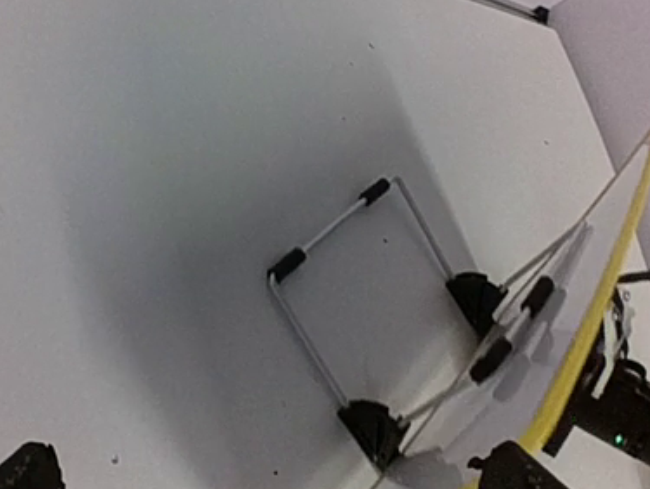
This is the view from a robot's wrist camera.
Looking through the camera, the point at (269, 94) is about 0.41 m away.
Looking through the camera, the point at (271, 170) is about 0.39 m away.
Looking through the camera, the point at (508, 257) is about 0.54 m away.
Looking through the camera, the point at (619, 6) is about 0.77 m away.
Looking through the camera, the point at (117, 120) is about 0.33 m away.
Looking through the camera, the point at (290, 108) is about 0.42 m away.
